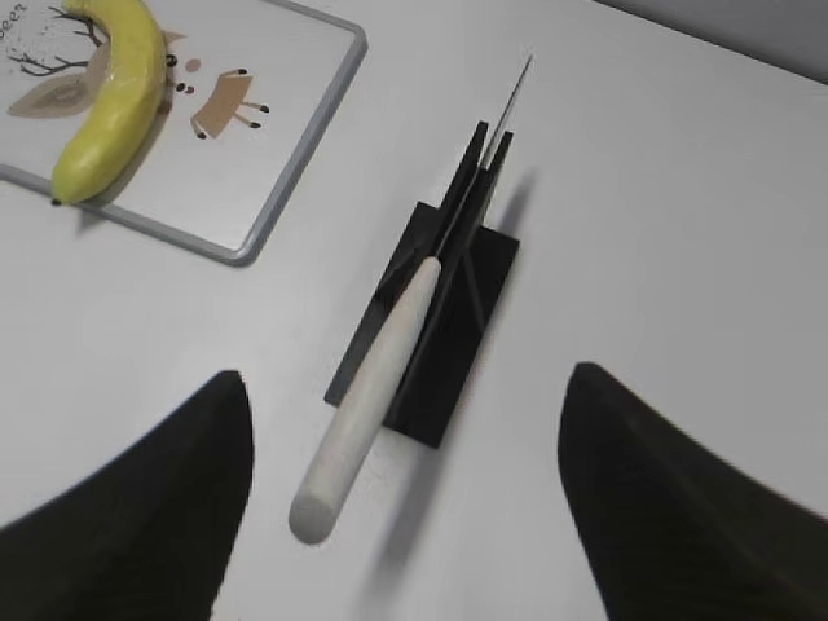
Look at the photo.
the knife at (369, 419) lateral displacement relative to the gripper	left 0.015 meters
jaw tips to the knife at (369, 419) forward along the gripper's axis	0.110 meters
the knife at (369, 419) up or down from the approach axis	down
